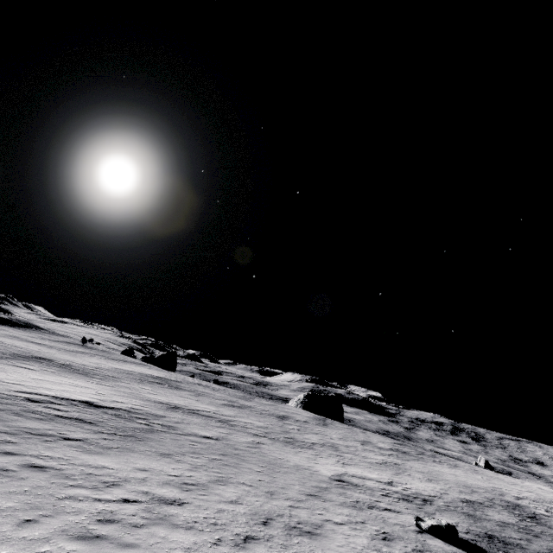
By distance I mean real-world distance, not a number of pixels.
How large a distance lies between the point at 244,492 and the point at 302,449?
517 inches

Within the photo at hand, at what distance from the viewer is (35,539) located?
16.3 ft

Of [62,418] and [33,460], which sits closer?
[33,460]

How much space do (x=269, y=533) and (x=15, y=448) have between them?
8.15 m

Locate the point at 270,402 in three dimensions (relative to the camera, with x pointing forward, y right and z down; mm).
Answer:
(58250, -1183, 26486)

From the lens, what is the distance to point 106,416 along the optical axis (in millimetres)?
15820

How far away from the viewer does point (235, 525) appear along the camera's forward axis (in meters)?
7.47

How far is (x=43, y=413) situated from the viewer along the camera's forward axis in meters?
13.1

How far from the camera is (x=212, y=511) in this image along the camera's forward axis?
7.97 m

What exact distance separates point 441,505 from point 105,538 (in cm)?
1864

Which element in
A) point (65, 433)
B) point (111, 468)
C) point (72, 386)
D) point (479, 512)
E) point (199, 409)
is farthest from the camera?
point (199, 409)

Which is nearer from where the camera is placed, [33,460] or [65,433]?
[33,460]

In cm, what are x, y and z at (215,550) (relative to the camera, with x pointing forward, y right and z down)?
(610, -134, 605)

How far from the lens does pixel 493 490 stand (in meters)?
24.6

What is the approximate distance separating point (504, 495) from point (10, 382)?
3884 centimetres

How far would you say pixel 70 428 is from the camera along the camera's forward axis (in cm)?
1202

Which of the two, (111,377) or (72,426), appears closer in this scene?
(72,426)

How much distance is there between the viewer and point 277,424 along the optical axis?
106ft

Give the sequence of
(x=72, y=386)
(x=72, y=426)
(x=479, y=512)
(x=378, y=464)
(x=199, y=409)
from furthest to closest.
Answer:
(x=199, y=409) → (x=378, y=464) → (x=72, y=386) → (x=479, y=512) → (x=72, y=426)

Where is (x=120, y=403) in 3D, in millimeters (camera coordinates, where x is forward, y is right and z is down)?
(20594, -11616, 9428)

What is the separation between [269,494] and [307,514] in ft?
5.41

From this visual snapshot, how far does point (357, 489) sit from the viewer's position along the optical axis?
579 inches

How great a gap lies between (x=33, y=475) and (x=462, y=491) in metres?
27.7
